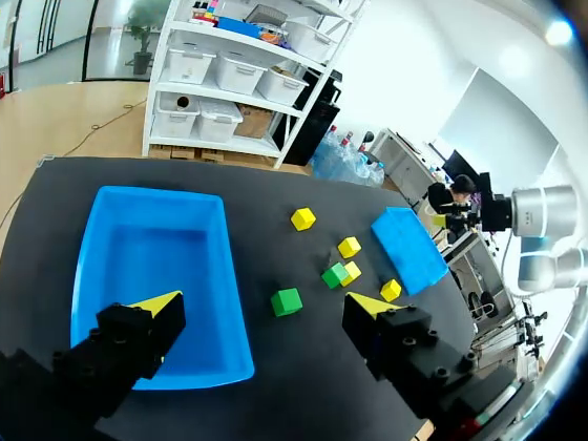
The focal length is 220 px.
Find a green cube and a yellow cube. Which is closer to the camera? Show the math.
Green cube: pixel (287, 301), depth ≈ 28.1 cm
Yellow cube: pixel (302, 219), depth ≈ 41.0 cm
Comparison: 28.1 < 41.0
Closer: green cube
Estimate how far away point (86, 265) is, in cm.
17.0
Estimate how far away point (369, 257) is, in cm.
45.4
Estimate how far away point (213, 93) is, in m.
1.209
